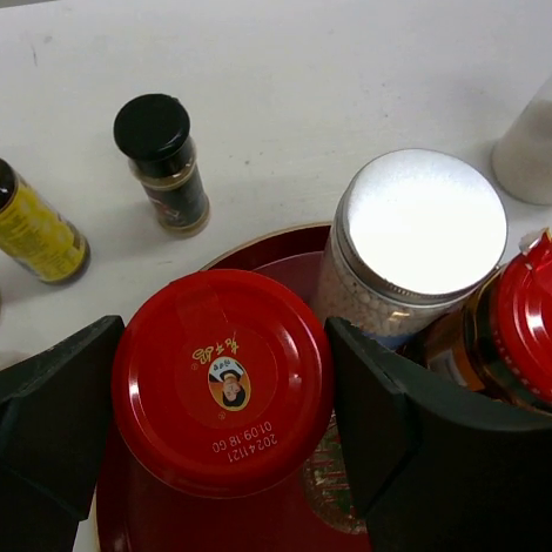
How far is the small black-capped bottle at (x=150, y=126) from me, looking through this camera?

Around 23.8 cm.

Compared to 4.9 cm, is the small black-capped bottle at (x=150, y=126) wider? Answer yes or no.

No.

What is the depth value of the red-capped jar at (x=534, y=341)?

Around 15.7 cm.

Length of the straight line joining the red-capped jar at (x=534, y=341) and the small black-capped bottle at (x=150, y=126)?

Around 19.7 cm.

